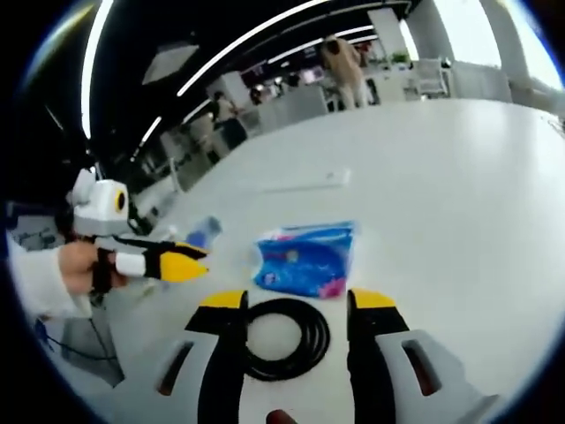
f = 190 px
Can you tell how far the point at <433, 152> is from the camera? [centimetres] I'd estimate 29.9 cm.
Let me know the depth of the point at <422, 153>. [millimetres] Looks like 312 mm.
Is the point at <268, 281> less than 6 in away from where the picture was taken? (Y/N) N
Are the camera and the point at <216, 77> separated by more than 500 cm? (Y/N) N
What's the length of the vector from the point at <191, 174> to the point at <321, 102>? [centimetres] About 421.9 cm apart.
